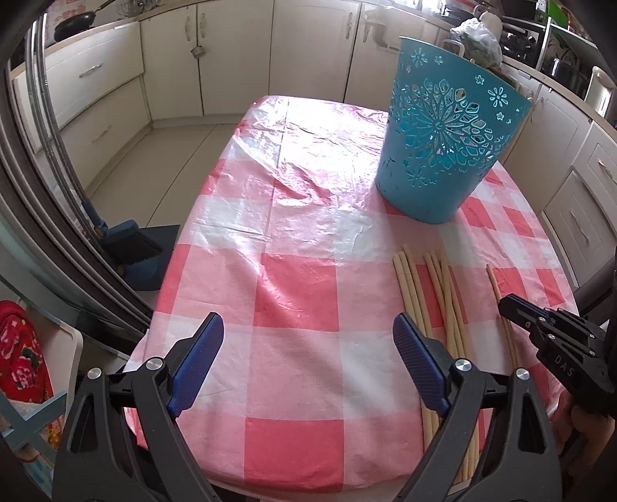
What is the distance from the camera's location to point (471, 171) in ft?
0.506

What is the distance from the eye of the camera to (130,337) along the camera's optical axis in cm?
44.2

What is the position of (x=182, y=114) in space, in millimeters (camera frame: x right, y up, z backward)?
(-706, 773, -1050)

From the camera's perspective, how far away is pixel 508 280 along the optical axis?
0.601 ft

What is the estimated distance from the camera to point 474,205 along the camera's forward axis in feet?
0.820

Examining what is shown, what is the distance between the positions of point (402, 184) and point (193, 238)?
187 mm

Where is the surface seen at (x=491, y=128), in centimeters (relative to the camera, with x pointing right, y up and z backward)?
(13.4, 8.9, -11.5)

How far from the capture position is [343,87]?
3.055 ft

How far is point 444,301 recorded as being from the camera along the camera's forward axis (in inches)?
6.37

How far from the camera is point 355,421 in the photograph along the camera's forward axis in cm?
10.9

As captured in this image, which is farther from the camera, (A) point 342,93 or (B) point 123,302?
(A) point 342,93

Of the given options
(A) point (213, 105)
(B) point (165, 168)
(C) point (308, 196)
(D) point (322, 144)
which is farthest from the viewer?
(A) point (213, 105)

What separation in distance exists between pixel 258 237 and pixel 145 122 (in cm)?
144.0

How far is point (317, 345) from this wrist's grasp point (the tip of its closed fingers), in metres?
0.025

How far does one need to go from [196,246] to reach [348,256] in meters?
0.118

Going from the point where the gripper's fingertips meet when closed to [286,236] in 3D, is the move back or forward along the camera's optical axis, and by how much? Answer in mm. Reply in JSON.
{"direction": "forward", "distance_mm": 55}

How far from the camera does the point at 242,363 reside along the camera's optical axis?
0.407ft

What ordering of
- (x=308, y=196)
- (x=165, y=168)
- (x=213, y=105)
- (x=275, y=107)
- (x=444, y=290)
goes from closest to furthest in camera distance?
(x=444, y=290), (x=308, y=196), (x=275, y=107), (x=165, y=168), (x=213, y=105)

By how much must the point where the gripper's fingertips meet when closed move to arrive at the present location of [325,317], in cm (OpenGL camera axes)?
(1.2, -0.9, -1.8)

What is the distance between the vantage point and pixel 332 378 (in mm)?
125

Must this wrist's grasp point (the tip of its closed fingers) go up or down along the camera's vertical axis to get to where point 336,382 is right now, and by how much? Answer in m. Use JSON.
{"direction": "down", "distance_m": 0.043}

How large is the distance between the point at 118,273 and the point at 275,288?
57.6 cm

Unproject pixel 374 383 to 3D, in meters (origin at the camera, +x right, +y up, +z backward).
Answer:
(0.042, -0.081, -0.125)

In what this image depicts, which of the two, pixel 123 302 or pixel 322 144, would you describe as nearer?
pixel 322 144

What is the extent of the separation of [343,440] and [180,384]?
0.316 ft

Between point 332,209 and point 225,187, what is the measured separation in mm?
103

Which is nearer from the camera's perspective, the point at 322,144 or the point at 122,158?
the point at 322,144
